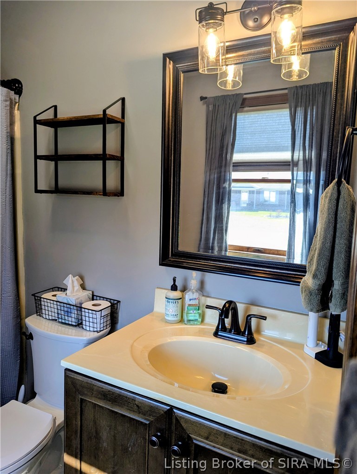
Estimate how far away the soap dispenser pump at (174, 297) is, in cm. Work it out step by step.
Edges: (173, 277), (173, 323)
Actual size ≈ 18.5 cm
Apparent size = 323 - 277 = 46 px
Focal length ≈ 330 px
Depth = focal length * actual size / apparent size = 330 * 18.5 / 46 = 132.7 cm
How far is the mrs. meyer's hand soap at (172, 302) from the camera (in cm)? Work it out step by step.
Edges: (174, 276), (172, 323)
Actual size ≈ 18.5 cm
Apparent size = sqrt((174 - 172)^2 + (323 - 276)^2) = 47 px
Depth = focal length * actual size / apparent size = 330 * 18.5 / 47 = 129.9 cm
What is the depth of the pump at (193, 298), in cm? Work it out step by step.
Edges: (193, 272), (193, 325)
Actual size ≈ 20.8 cm
Apparent size = 325 - 272 = 53 px
Depth = focal length * actual size / apparent size = 330 * 20.8 / 53 = 129.5 cm
